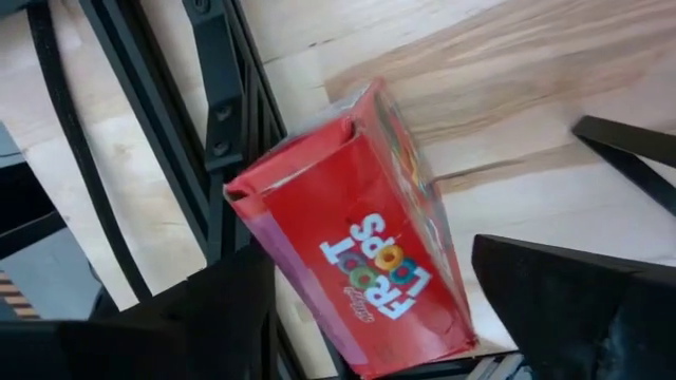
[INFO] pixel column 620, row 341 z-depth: 5.6 cm
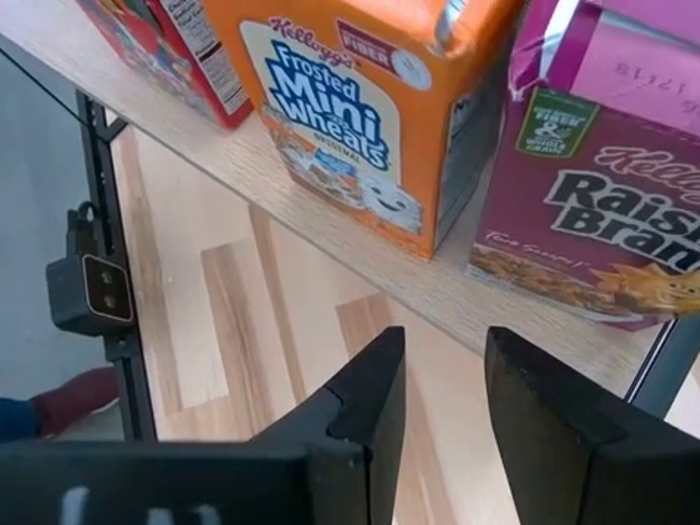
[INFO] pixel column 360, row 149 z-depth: 14.0 cm
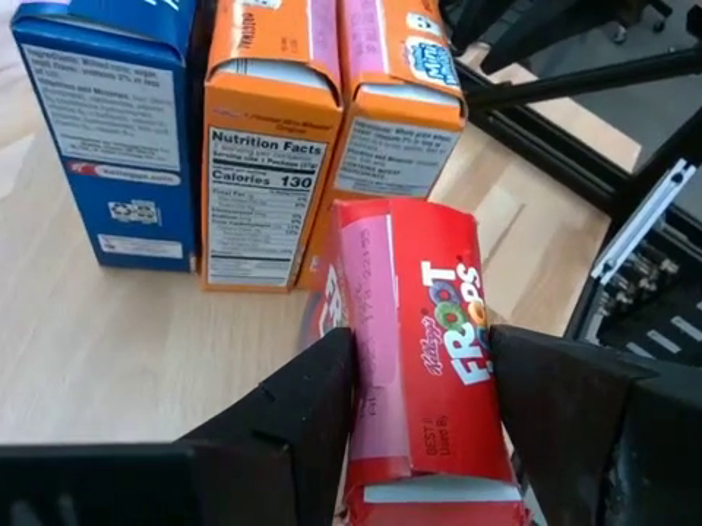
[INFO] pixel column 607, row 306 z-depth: 70.9 cm
